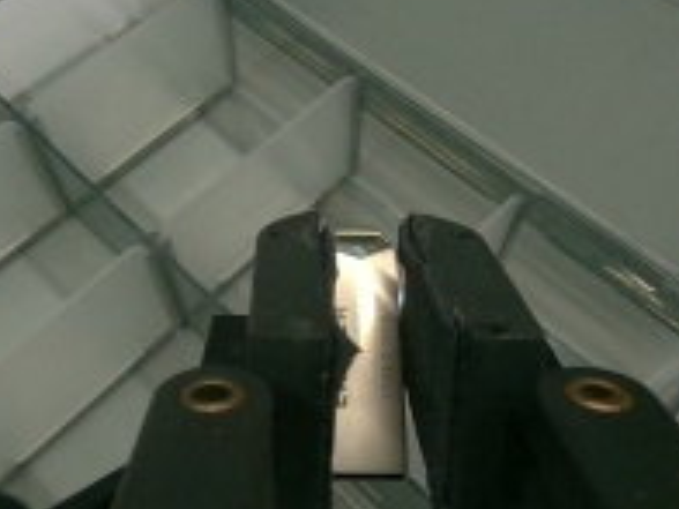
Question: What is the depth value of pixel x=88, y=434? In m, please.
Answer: About 0.176m.

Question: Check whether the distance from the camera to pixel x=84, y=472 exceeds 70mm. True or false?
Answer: True.

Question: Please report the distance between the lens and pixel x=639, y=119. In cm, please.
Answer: About 22.3cm.

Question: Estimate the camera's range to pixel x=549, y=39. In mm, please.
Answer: About 237mm.

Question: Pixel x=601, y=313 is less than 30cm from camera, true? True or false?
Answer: True.

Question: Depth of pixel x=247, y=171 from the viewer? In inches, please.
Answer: About 6.6in.

